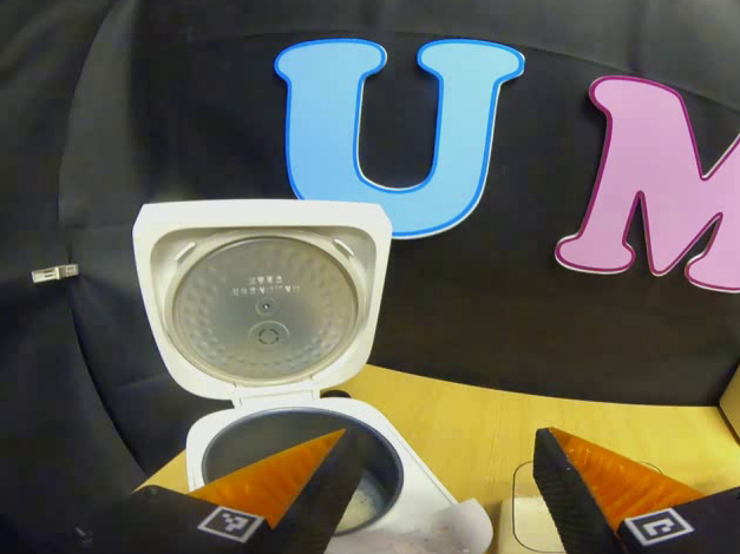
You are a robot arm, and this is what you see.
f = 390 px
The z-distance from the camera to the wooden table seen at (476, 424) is 23 inches.
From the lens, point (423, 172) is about 19 inches away.
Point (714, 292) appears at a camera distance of 16 inches.
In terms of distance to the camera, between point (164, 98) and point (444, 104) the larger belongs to point (164, 98).
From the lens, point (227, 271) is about 13 inches away.
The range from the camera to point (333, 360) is 17 inches.
